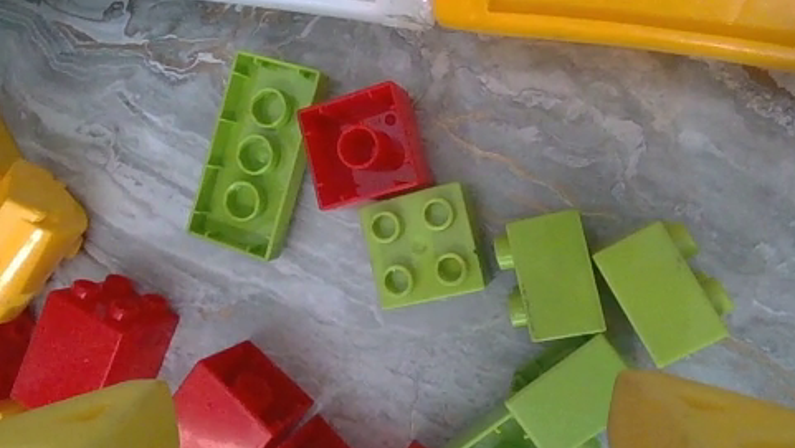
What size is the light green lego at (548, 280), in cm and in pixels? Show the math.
Real span ≈ 3.2 cm
Endpoints: (533, 217), (562, 337)
Span in pixels = √((562 - 533)² + (337 - 217)²) = 123 px
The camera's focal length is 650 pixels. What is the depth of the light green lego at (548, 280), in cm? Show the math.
Depth = focal length × real span / span in pixels = 650 × 3.2 / 123 = 16.9 cm
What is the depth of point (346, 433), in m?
0.211
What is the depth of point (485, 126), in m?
0.204
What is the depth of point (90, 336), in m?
0.203
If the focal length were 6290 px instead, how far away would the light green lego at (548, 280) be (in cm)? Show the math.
Depth = focal length × real span / span in pixels = 6290 × 3.2 / 123 = 163.6 cm
